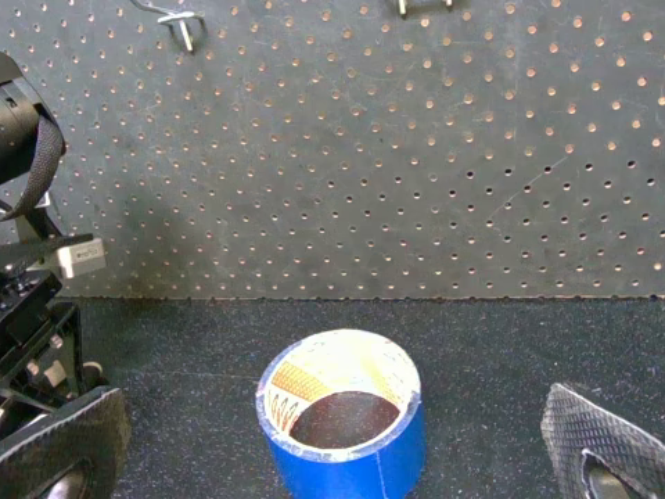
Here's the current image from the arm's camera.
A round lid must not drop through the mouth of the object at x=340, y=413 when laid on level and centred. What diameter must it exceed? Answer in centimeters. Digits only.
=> 8
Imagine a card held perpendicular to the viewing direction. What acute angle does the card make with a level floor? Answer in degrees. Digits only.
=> 61
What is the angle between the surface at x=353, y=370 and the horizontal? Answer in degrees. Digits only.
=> 81
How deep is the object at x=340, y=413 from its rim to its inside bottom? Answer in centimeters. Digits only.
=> 6
